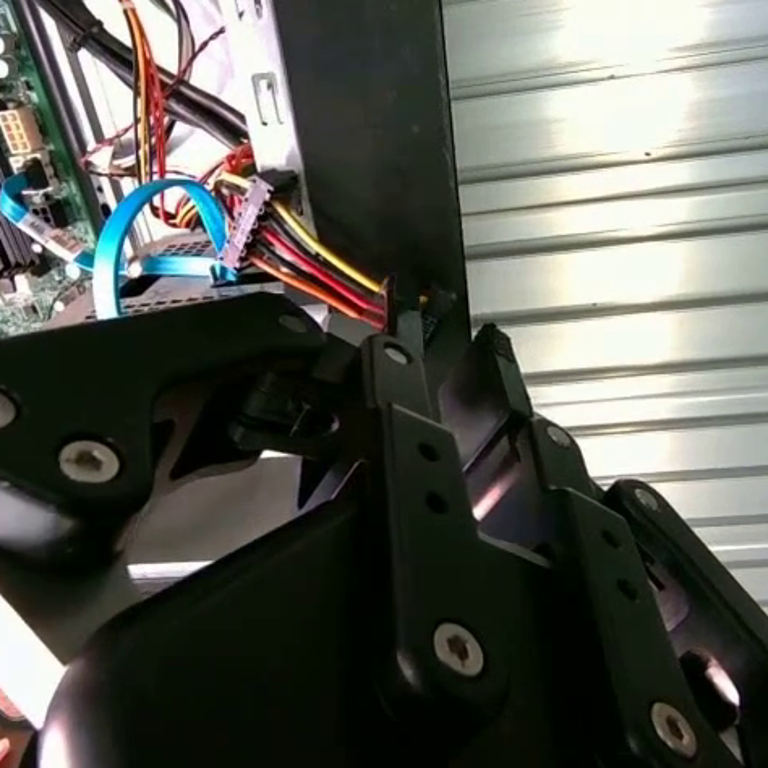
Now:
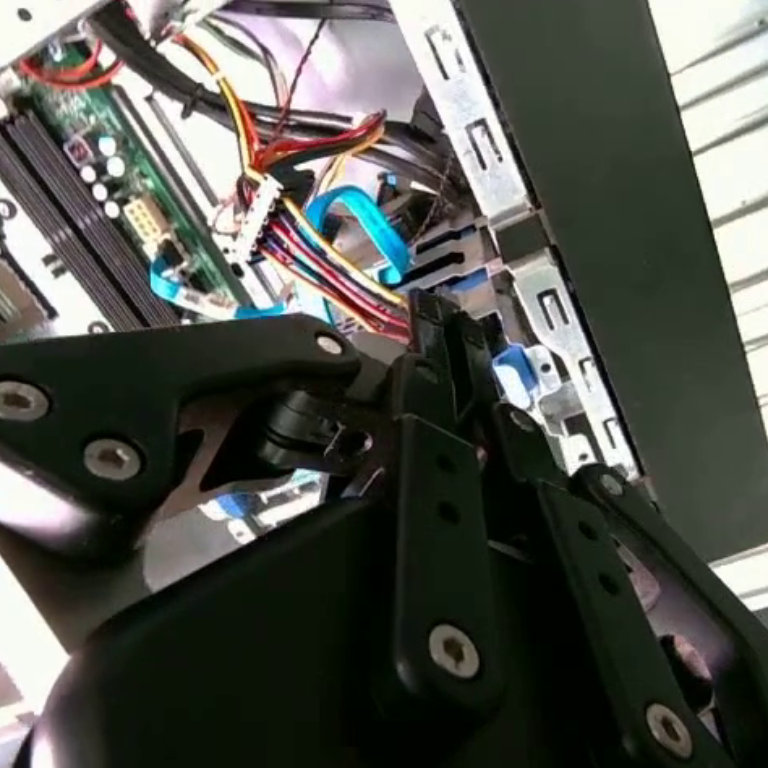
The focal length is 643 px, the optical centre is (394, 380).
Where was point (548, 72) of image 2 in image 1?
[352, 151]
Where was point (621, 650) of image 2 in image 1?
on the gripper
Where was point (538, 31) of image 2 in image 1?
[350, 112]
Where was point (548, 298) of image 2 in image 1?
hidden
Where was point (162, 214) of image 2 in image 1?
[39, 132]
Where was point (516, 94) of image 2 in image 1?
[319, 160]
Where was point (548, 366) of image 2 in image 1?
hidden
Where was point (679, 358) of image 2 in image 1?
hidden
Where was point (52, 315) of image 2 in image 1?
out of view
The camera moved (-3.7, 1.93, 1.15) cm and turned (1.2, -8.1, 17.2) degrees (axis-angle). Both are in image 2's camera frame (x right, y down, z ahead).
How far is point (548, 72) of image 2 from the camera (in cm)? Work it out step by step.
In image 1: (352, 151)
Lens distortion: small
Without the rotation = (352, 151) rotated by (-1.2, 8.1, -17.2) degrees = (379, 176)
Disparity in x = 379 − 548 = -169 px
Pixels from centre = 379 − 394 = -15 px
Depth = (focal length × move right − pixels from centre × move ahead) ÷ disparity = (643 × (-3.7) − (-15) × 1.15) ÷ (-169) = (-2379.1 − (-17.25)) ÷ (-169) = -2361.85 ÷ (-169) = 14.0 cm
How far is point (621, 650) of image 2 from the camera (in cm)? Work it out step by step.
In image 1: it moves with the camera, so can't triangulate
Estimated depth ≈ 7.5 cm
